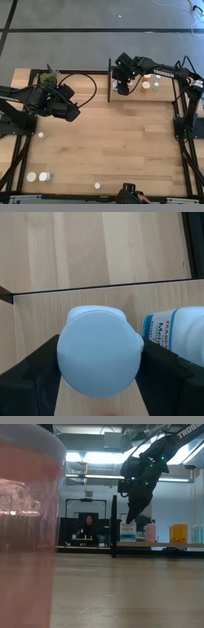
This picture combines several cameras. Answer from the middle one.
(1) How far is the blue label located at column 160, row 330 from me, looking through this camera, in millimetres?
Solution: It's 132 millimetres away.
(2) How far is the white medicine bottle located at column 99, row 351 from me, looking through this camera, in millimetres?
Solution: It's 83 millimetres away.
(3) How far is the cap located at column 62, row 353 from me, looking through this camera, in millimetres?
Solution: It's 82 millimetres away.
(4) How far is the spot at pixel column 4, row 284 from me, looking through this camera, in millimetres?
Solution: It's 201 millimetres away.
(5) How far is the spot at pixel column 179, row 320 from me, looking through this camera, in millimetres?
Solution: It's 116 millimetres away.
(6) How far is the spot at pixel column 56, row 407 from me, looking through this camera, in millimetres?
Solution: It's 157 millimetres away.
